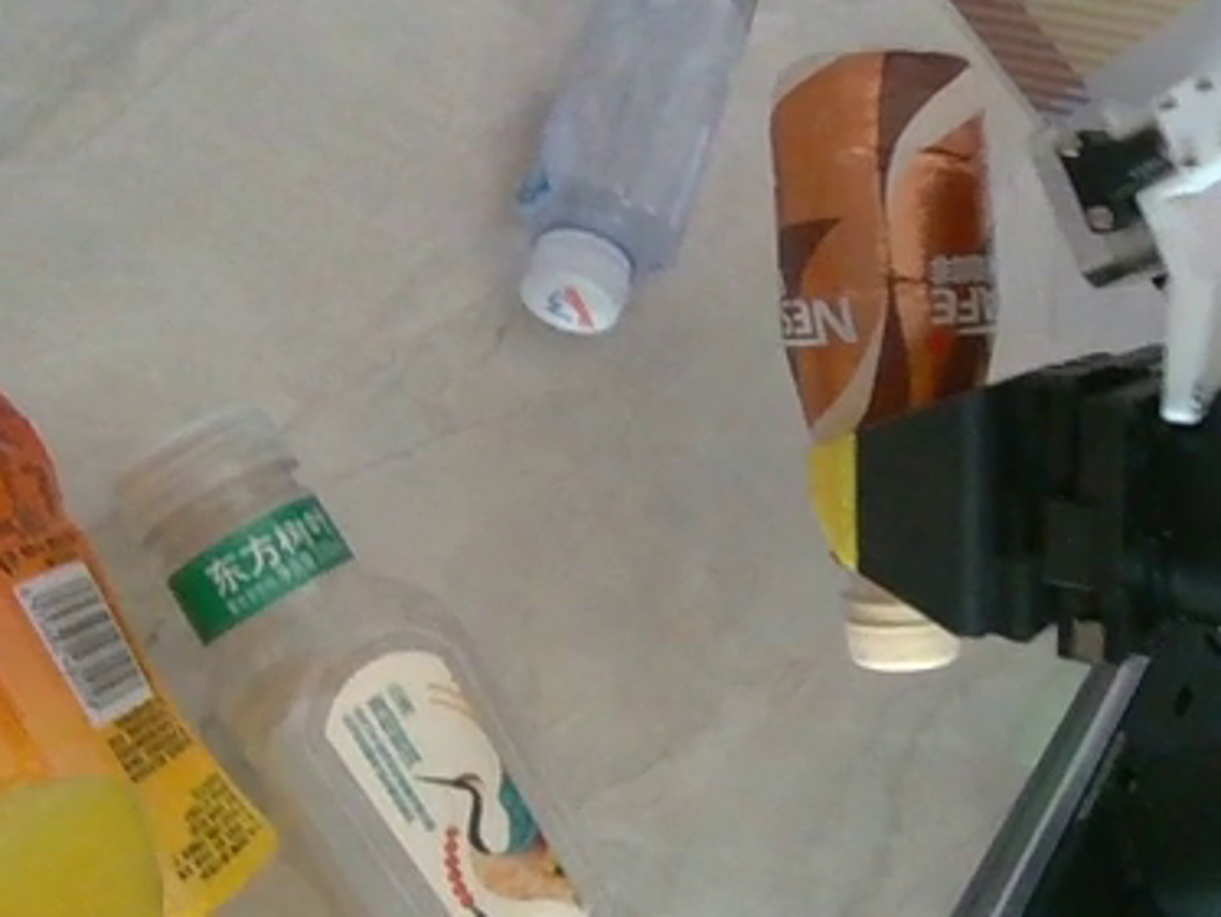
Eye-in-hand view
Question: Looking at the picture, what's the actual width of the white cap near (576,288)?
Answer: 0.032 m.

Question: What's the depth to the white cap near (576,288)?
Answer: 0.392 m.

